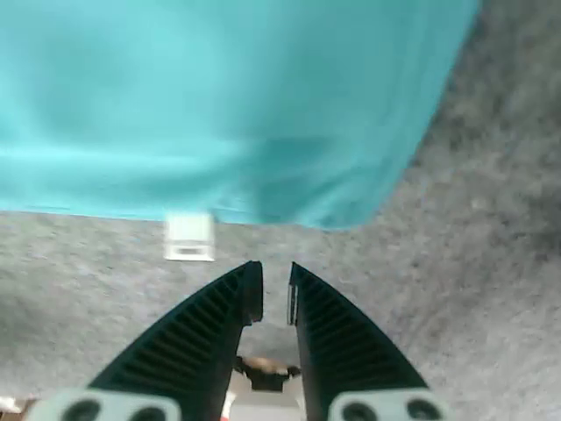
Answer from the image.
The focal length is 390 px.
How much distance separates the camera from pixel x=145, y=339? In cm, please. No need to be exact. 9
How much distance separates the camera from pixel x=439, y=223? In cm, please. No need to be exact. 14
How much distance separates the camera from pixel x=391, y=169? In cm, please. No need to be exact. 13
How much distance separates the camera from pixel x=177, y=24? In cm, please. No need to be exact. 9
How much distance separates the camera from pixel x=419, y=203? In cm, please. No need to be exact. 14
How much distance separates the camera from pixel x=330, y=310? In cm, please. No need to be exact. 11
